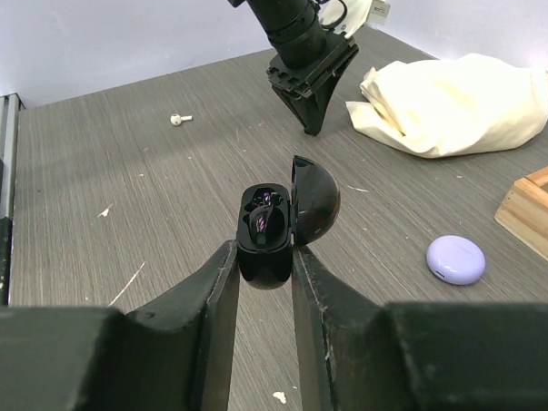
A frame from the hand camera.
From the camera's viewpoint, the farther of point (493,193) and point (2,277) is point (493,193).
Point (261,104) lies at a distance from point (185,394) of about 532 millimetres.
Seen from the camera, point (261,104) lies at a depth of 559 millimetres.
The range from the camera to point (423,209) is 387 millimetres.
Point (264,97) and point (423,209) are 314 millimetres apart.
